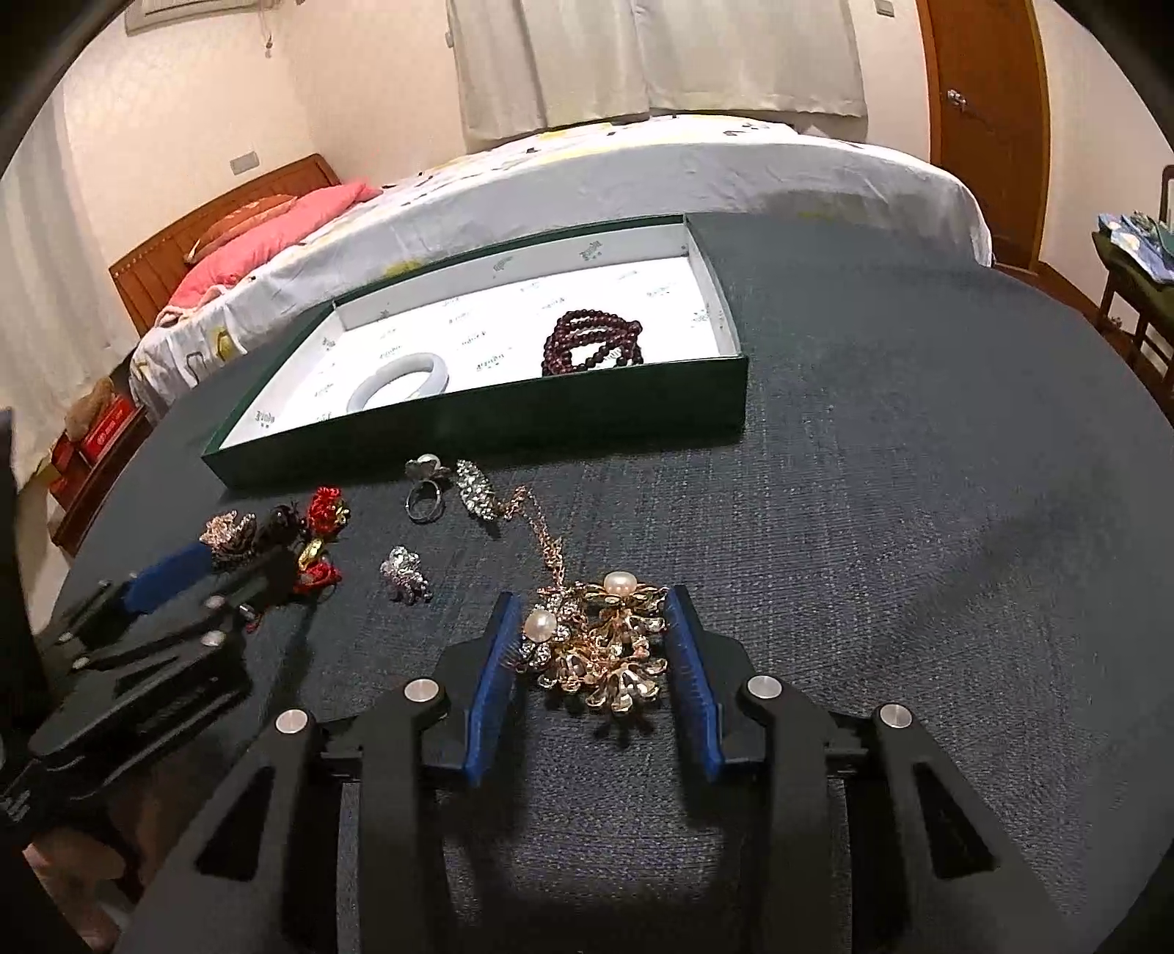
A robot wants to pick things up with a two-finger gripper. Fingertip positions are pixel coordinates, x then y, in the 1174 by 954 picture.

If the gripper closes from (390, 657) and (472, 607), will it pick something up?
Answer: No

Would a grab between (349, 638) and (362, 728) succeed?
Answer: No

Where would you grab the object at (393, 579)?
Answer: [[363, 550], [469, 605]]

